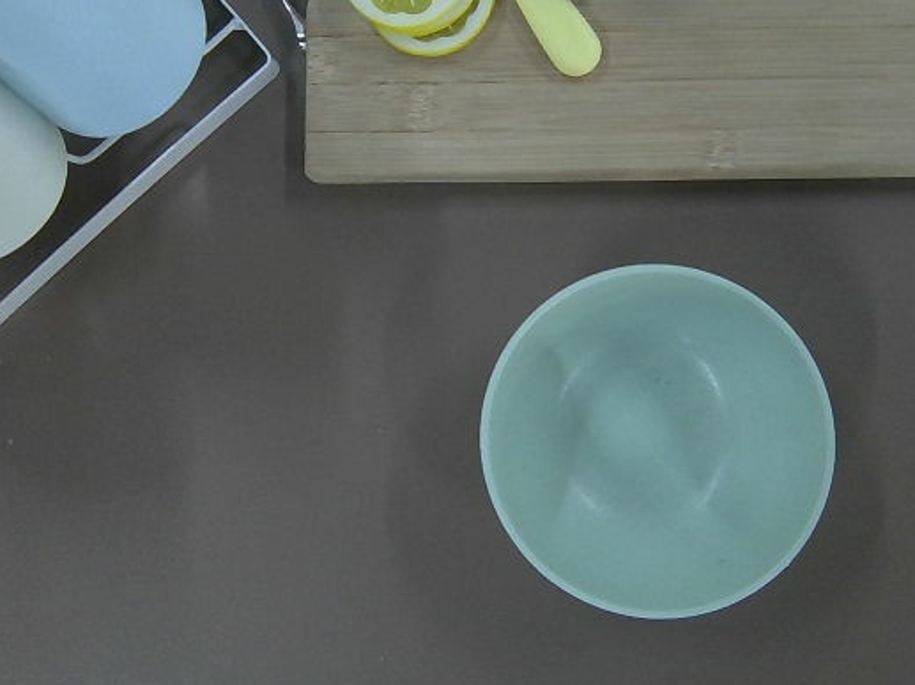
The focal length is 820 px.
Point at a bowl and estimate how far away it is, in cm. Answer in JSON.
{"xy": [661, 427], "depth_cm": 37.3}
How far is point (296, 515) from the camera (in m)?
0.382
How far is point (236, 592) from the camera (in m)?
0.382
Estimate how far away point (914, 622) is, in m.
0.362
